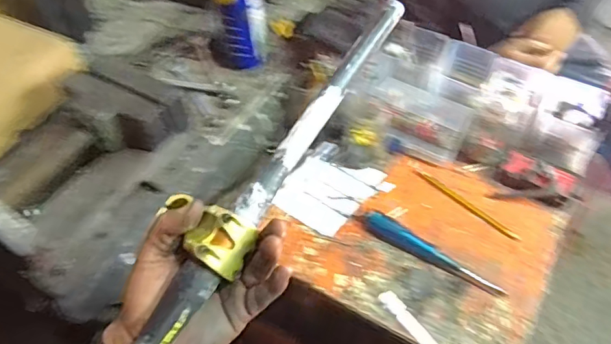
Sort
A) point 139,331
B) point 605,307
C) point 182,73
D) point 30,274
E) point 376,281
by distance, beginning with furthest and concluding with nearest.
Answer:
point 605,307
point 182,73
point 376,281
point 30,274
point 139,331

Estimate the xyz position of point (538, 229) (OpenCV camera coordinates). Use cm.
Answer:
(32.7, 8.1, 65.1)

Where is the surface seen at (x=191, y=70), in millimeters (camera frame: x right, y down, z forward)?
(-181, -166, 794)

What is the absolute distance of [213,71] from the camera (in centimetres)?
79.5

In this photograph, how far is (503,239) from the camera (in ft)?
2.132

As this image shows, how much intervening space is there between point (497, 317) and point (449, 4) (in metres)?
0.634

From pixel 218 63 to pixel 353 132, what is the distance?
260mm

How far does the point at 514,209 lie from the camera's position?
0.669m

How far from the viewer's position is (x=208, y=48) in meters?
0.817

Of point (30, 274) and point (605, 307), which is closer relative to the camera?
point (30, 274)

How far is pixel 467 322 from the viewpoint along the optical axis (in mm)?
592

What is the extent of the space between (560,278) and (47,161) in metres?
1.079

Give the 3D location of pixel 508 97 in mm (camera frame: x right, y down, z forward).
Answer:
(335, -124, 758)

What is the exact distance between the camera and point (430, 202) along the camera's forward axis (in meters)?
0.700

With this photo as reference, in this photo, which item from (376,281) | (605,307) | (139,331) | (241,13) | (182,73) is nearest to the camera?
(139,331)

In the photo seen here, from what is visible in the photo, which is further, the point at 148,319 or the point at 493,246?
the point at 493,246

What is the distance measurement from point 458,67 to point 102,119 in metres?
0.548

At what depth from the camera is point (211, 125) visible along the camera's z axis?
2.330ft

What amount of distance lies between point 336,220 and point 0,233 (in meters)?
0.385

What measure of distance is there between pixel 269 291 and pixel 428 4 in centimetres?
75.9

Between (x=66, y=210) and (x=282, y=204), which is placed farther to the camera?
(x=282, y=204)

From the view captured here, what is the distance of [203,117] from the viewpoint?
2.340ft

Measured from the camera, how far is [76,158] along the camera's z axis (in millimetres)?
620
